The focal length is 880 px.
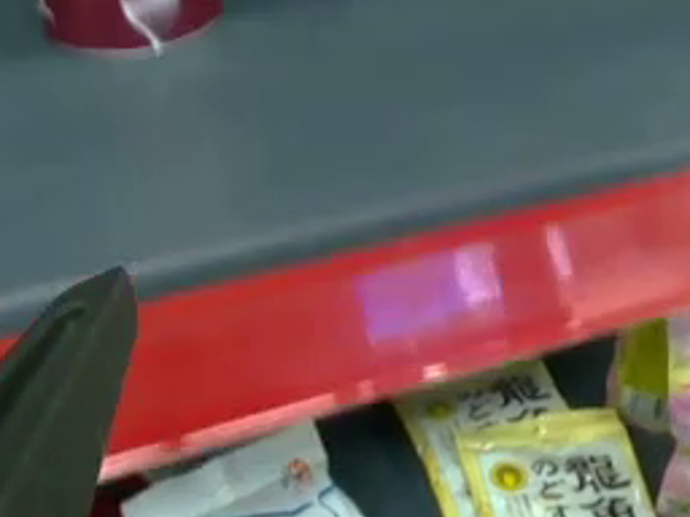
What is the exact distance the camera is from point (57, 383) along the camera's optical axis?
102mm

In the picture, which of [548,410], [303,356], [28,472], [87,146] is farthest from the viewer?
[548,410]

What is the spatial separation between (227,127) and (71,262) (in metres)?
0.072

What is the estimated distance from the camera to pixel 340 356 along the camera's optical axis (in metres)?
0.237

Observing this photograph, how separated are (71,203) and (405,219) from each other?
0.310ft

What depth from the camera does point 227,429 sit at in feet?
0.770

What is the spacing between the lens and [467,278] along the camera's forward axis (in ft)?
0.794

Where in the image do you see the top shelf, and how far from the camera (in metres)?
(499,60), 0.306 metres

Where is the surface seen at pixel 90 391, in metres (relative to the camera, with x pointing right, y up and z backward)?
(-0.031, -0.017, -0.111)

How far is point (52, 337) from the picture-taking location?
0.362ft

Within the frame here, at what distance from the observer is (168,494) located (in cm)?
60.3

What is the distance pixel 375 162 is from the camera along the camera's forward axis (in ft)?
0.855

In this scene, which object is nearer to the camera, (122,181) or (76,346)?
(76,346)

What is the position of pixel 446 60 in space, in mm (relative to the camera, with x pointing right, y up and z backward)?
(35, 67, -308)

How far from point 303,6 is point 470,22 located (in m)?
0.065

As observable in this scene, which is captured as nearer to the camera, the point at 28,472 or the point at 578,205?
the point at 28,472

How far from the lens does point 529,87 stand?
28.9 centimetres

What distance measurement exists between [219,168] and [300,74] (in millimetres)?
59
